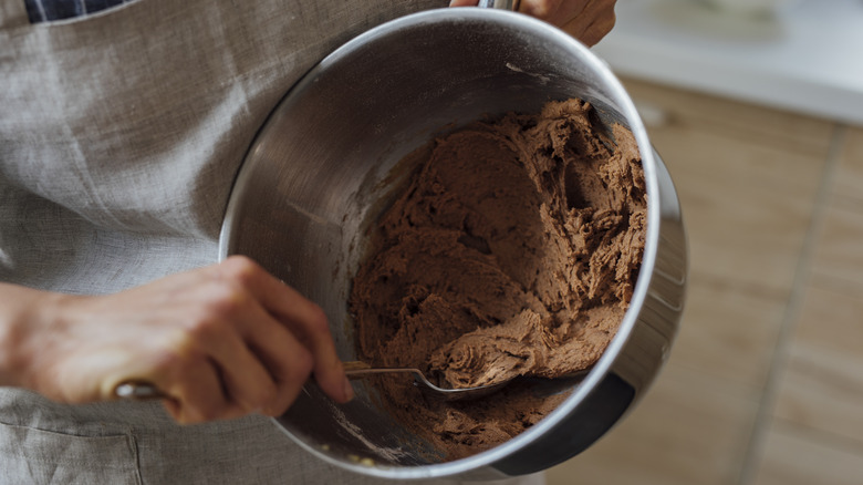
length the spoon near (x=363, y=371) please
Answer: 20.7 cm
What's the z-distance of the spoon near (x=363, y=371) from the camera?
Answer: 44.0 cm
